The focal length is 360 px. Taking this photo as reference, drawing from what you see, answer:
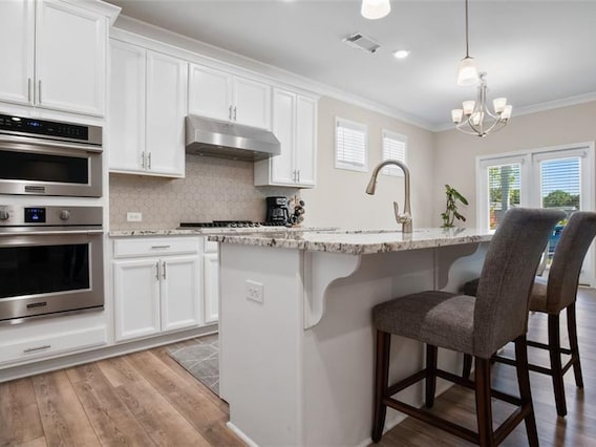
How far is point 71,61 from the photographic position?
248cm

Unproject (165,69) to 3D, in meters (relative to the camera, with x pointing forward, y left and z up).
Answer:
(3.10, 1.14, 1.32)

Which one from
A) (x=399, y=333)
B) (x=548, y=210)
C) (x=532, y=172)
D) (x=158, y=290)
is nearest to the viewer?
(x=548, y=210)

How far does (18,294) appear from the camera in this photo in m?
2.30

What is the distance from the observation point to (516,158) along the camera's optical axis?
5.71m

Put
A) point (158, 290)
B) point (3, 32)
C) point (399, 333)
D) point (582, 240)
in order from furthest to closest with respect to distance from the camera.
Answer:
point (158, 290) > point (3, 32) > point (582, 240) > point (399, 333)

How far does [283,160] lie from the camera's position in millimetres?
3979

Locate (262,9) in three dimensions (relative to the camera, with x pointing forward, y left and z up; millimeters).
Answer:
(2984, 291, 1770)

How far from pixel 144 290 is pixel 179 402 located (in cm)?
110

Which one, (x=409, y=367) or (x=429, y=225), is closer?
(x=409, y=367)

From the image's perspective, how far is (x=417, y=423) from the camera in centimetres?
174

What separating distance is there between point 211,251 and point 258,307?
5.74 feet

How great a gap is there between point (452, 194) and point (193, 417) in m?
5.71

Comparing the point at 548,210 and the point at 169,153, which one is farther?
the point at 169,153

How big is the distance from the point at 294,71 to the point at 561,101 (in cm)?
403

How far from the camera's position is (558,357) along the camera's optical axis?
177cm

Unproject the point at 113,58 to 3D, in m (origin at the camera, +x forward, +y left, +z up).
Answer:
(2.88, 1.46, 1.31)

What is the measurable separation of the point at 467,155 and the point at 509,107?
2715mm

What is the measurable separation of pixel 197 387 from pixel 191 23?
117 inches

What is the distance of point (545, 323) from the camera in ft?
11.0

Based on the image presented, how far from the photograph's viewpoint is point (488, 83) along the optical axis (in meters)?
4.60

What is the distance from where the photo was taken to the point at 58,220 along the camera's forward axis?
7.90 ft

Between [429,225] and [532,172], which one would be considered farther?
[429,225]
